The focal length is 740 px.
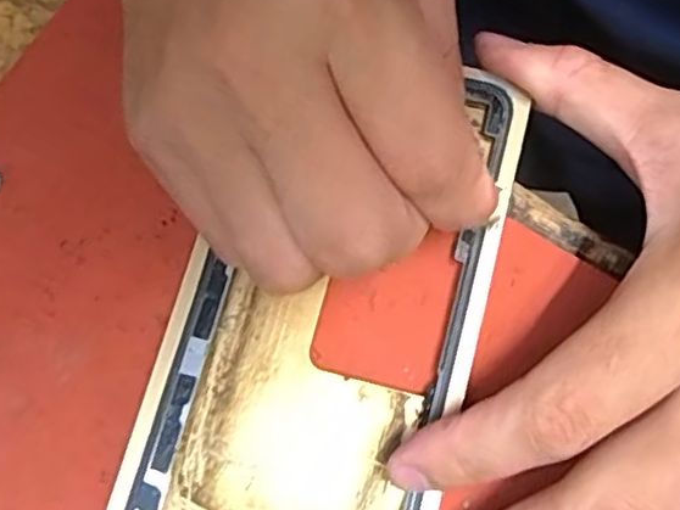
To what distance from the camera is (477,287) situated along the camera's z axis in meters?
0.207

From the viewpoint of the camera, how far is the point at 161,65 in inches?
6.95

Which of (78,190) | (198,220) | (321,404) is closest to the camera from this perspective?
(198,220)

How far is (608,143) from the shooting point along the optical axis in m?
0.205

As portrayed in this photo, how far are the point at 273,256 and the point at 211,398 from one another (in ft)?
0.190

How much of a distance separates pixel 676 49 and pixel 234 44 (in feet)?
0.827

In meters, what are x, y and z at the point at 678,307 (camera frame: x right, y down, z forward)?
(0.075, 0.012, 0.161)

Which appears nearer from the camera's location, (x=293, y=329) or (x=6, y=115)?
(x=293, y=329)

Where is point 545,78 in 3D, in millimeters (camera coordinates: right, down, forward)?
(59, -51, 211)

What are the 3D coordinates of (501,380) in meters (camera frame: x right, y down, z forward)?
(0.045, 0.035, 0.206)

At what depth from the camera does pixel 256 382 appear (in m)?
0.212

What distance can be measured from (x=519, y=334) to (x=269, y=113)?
0.318ft

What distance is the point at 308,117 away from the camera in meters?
0.160

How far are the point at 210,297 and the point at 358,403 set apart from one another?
5.2cm

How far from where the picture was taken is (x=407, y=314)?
0.214 meters

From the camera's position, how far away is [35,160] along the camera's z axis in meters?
0.242

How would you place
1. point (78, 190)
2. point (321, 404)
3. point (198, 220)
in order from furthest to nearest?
1. point (78, 190)
2. point (321, 404)
3. point (198, 220)

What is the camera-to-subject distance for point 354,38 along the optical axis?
15.4 centimetres

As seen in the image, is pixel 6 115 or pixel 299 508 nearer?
pixel 299 508

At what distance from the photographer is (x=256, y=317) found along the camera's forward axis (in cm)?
21.7

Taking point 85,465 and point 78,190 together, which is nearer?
point 85,465

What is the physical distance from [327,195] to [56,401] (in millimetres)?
113

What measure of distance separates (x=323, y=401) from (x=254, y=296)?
0.037 meters
